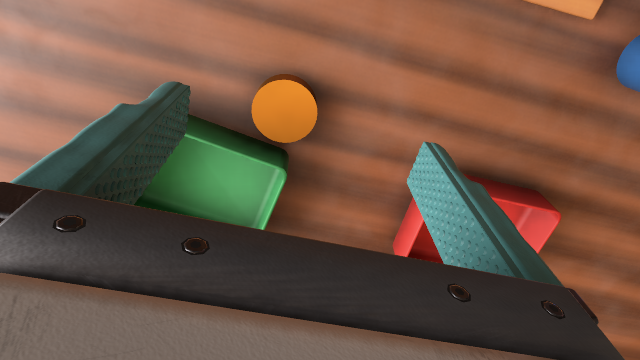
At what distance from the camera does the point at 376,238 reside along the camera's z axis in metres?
0.39

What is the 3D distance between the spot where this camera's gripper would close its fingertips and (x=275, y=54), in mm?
142

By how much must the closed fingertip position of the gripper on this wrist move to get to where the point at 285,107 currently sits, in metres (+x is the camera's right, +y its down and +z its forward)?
(-0.021, -0.037, 0.118)

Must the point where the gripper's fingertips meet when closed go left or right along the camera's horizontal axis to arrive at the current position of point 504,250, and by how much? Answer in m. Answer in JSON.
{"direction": "right", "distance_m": 0.062}

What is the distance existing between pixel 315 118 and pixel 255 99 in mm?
49

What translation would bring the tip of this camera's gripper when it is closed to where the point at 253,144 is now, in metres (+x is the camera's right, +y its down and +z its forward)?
(-0.048, -0.009, 0.133)

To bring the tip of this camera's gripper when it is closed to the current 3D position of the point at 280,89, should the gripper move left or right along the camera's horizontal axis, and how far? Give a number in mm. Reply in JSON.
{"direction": "left", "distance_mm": 24}

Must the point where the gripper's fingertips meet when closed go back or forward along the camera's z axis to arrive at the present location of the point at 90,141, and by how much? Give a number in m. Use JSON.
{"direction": "back", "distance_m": 0.076}

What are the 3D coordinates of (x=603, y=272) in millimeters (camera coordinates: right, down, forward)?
(311, 102, 422)

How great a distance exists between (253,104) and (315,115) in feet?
0.16

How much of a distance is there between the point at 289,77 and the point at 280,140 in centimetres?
5.1

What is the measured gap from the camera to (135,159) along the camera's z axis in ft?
0.39

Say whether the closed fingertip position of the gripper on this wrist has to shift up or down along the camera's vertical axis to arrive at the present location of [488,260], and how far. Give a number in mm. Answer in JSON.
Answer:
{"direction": "down", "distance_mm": 45}

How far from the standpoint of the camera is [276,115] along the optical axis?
306 mm

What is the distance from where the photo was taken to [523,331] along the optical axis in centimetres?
7.0

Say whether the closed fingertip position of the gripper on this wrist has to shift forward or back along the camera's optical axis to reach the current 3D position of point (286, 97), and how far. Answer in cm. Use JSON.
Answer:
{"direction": "forward", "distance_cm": 11.4}

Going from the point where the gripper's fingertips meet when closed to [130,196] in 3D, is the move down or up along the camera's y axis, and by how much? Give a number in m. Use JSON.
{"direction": "down", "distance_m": 0.026}

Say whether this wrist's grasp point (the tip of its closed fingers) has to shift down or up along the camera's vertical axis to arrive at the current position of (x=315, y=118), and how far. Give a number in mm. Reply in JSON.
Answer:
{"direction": "up", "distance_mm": 29}

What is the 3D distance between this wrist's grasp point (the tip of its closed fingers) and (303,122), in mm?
127

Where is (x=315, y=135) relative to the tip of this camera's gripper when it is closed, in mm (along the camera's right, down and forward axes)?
(3, -18, 150)
